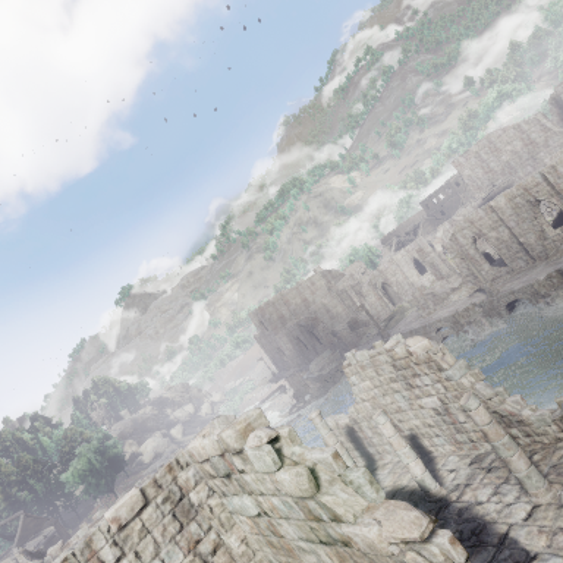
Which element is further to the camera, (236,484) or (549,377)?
(549,377)

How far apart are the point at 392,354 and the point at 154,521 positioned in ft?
38.6

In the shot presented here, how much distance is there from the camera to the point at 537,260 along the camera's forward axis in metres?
44.9

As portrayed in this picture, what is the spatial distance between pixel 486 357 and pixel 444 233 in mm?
26905

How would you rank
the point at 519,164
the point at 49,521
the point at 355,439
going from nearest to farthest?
the point at 355,439 → the point at 49,521 → the point at 519,164

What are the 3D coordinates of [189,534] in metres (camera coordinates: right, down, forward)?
(-1.89, 5.16, 9.10)

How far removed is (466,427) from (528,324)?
22991mm

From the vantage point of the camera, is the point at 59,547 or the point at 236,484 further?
the point at 59,547

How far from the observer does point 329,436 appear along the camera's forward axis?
62.7 feet

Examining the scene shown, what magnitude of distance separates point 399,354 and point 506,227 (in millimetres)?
32403

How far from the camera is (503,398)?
16.7 metres

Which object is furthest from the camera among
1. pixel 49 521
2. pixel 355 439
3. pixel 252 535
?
pixel 49 521

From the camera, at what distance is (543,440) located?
52.4 ft

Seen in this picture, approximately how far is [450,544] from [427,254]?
2165 inches

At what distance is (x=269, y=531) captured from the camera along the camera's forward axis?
8.36 meters

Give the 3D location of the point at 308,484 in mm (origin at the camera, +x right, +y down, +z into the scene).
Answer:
(336, 2864, 6572)

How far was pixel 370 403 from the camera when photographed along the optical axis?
67.7ft

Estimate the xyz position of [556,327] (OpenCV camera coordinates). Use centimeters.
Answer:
(1782, 326, 3442)

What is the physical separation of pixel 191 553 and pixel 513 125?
211 feet

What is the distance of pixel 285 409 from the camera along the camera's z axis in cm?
6205

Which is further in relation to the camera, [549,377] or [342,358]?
[342,358]

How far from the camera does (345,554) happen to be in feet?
22.4

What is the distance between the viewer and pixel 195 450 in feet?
29.2
